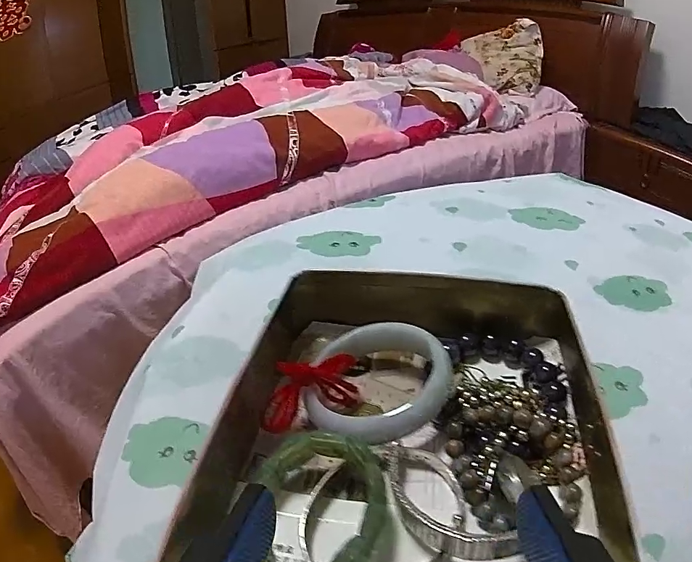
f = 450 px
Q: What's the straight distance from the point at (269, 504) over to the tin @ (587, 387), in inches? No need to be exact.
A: around 5 inches
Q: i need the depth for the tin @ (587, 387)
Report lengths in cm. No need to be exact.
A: around 16 centimeters
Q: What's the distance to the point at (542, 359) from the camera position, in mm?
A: around 214 millimeters
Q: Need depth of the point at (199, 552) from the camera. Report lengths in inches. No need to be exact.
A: around 3 inches
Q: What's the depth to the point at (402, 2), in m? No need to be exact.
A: around 2.11 meters
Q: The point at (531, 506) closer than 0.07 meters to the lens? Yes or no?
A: no
